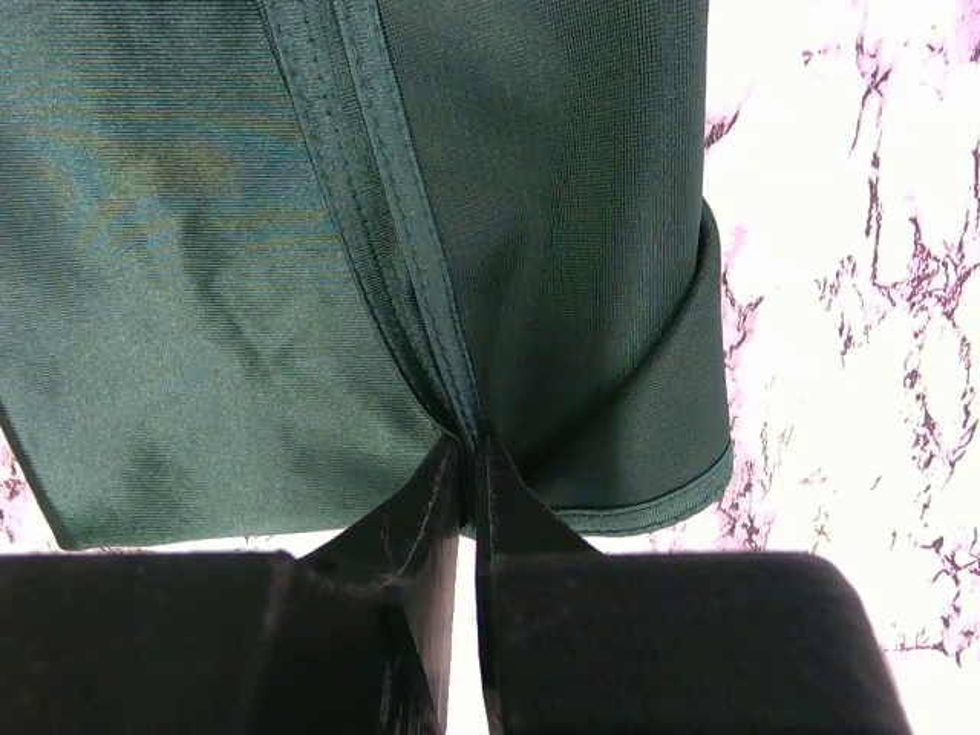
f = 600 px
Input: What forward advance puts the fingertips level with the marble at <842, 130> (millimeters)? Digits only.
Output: 31
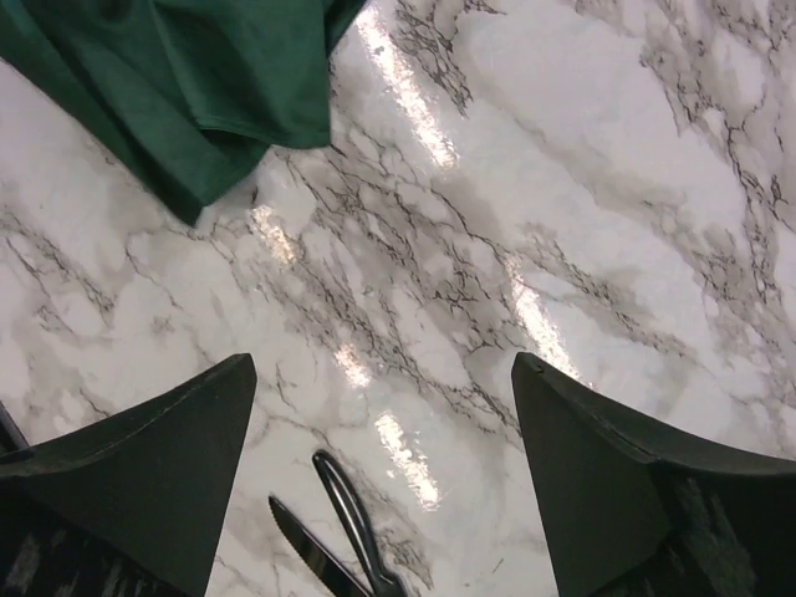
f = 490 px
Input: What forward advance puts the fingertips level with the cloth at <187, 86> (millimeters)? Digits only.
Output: 208
